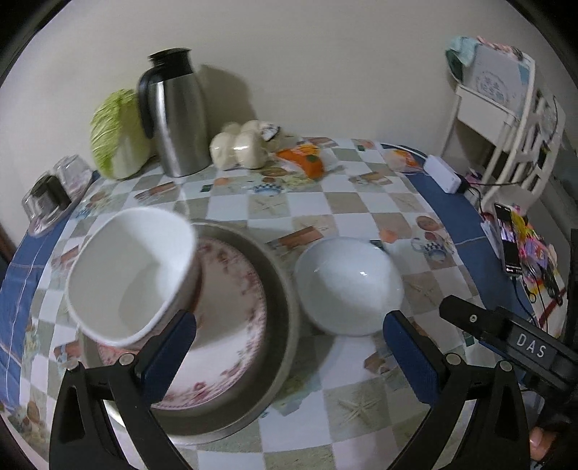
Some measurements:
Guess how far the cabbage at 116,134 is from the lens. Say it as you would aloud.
Thirty-one centimetres.
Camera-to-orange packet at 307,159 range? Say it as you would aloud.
Thirty-nine centimetres.
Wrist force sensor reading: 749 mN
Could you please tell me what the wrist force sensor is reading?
749 mN
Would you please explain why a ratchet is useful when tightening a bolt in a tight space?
It lets you swing the handle back and forth without lifting the tool off the bolt.
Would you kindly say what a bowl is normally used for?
Holding or serving food
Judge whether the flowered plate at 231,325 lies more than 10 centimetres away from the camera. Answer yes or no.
Yes.
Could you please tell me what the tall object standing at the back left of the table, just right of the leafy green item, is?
A steel jug or flask
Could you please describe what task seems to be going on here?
The gripper seems to be handling or sorting dishes on a table.
